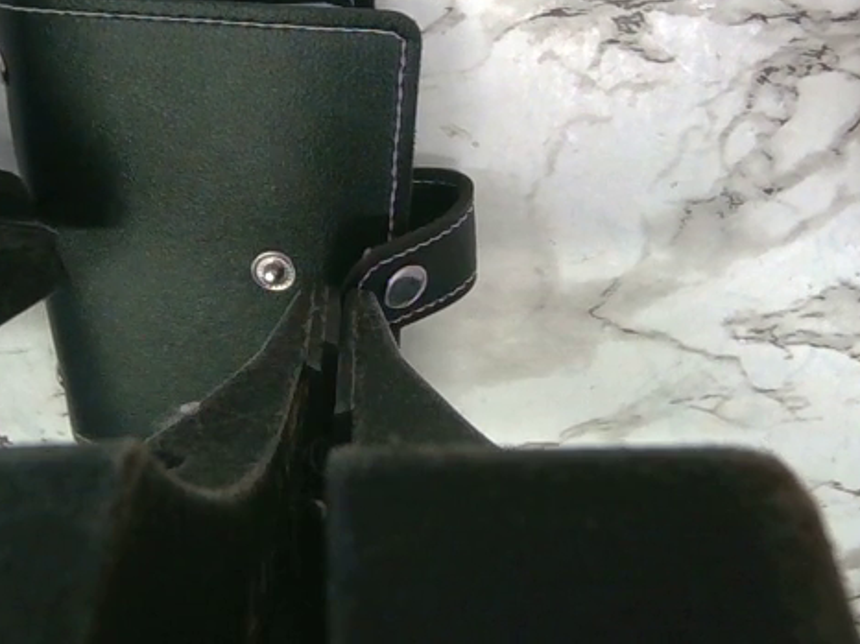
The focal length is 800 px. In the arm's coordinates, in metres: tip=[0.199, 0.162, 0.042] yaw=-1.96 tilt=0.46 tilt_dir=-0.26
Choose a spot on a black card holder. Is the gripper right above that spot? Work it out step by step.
Black card holder: at (213, 89)
Spot straight below the gripper: (357, 236)
Offset right in the picture ≈ -0.024 m
Offset up in the picture ≈ 0.039 m
Picture right, in the arm's axes = (cos(yaw), sin(yaw)) = (cos(-1.96), sin(-1.96)) = (-0.379, -0.925)
Picture up, in the arm's axes = (-sin(yaw), cos(yaw)) = (0.925, -0.379)
Move = offset right · picture right + offset up · picture up = -0.024 · (-0.379, -0.925) + 0.039 · (0.925, -0.379) = (0.045, 0.007) m
Goal = tip + move = (0.199, 0.162) + (0.045, 0.007) = (0.244, 0.169) m
Length of the move = √(0.045² + 0.007²) = 0.046 m
Lined up (within 0.02 m)? 0.046 ≥ 0.02, so no
